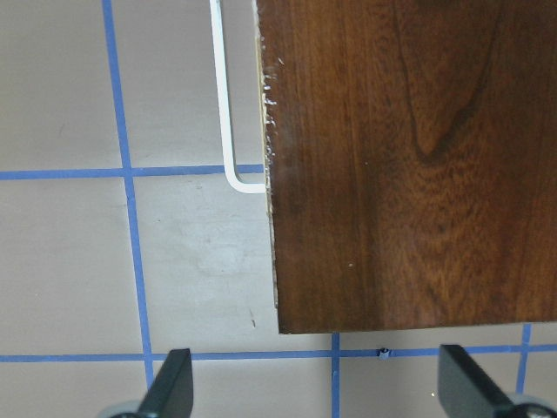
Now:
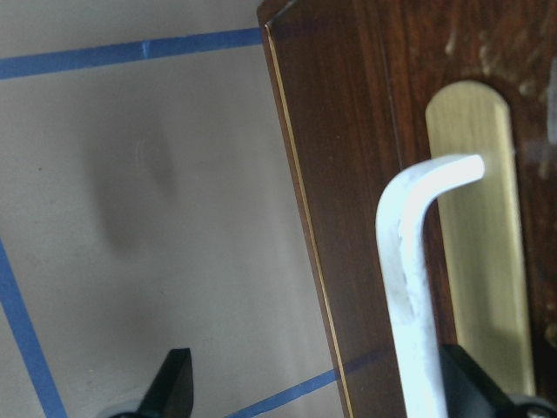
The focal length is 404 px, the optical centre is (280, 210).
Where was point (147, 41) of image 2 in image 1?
out of view
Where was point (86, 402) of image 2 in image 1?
[136, 126]
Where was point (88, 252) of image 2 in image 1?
[151, 44]
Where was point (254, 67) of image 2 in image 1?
out of view
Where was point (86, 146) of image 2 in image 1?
out of view
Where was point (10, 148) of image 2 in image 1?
out of view
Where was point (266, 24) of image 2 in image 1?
out of view
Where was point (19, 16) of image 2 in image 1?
out of view
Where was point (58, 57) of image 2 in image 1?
out of view
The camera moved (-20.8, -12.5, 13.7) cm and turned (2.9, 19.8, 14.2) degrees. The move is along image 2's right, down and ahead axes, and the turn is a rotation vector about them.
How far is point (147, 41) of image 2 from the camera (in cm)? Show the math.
Match in image 1: out of view, so can't triangulate
Estimated depth: about 22.4 cm
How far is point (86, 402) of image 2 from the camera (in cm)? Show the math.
Match in image 1: (136, 126)
Lens distortion: small
Corrected for the turn = (136, 126) rotated by (-2.9, -19.8, -14.2) degrees = (-68, 196)
Shift in y = 196 - 402 = -206 px
Pixels from centre = 196 - 210 = -14 px
Depth = (focal length * move down - pixels from centre * move ahead) / shift = (404 * (-12.5) - (-14) * 13.7) / (-206) = (-5050 - (-191.8)) / (-206) = -4858.2 / (-206) = 23.6 cm
